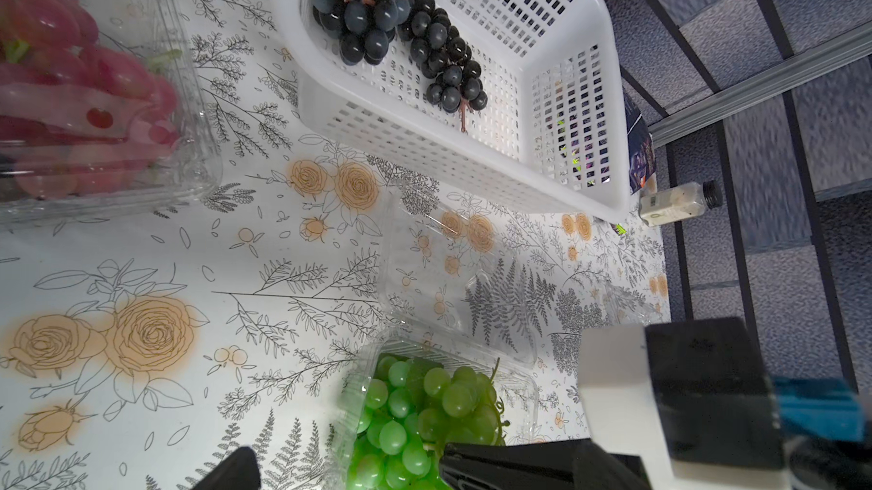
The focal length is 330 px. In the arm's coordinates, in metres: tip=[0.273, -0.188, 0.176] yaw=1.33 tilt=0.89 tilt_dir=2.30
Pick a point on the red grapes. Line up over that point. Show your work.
Red grapes: pixel (58, 111)
Spot straight below the gripper: (279, 398)
Gap right in the image: about -0.111 m
Gap up in the image: about 0.118 m
Image right, in the arm's axes = (cos(yaw), sin(yaw)) = (cos(1.33), sin(1.33)) = (0.238, 0.971)
Image up, in the arm's axes = (-sin(yaw), cos(yaw)) = (-0.971, 0.238)
Move = gap right * image right + gap up * image up = -0.111 * (0.238, 0.971) + 0.118 * (-0.971, 0.238) = (-0.141, -0.080) m
Goal = tip + move = (0.273, -0.188) + (-0.141, -0.080) = (0.132, -0.268) m
Distance to move = sqrt((-0.141)^2 + (-0.080)^2) = 0.162 m
Already lined up (within 0.02 m)? 0.162 >= 0.02, so no
